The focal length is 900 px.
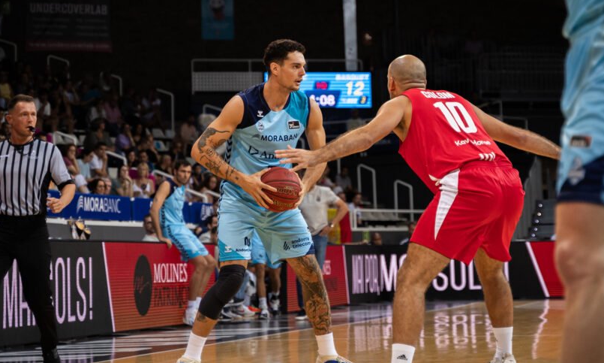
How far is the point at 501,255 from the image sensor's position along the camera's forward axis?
5.05 meters

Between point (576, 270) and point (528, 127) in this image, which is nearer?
point (576, 270)

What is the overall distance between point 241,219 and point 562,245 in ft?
11.5

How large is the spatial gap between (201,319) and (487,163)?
1.99m

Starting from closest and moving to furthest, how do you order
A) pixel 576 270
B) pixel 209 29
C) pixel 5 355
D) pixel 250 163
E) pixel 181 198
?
pixel 576 270
pixel 250 163
pixel 5 355
pixel 181 198
pixel 209 29

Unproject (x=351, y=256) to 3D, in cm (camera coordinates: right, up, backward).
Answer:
(87, -132, -1570)

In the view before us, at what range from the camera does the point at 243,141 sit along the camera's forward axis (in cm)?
583

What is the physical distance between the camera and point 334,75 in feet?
85.5

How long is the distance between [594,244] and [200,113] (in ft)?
76.8

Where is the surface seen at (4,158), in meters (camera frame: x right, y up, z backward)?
(-2.17, 0.17, -6.57)

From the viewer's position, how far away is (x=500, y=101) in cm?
2519

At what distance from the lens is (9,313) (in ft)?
27.7

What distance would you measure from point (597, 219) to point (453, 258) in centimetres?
225

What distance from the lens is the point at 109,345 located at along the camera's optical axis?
876 cm

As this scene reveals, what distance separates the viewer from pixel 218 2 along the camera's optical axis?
25.0m

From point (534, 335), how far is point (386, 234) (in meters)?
12.2

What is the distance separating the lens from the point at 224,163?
557 cm

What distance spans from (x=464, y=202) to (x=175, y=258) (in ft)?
23.5

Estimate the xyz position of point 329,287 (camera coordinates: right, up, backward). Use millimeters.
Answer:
(443, -1735, -14675)

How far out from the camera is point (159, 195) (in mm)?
11060

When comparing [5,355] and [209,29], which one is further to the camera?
[209,29]

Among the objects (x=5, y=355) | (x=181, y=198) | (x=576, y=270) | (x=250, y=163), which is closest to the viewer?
(x=576, y=270)
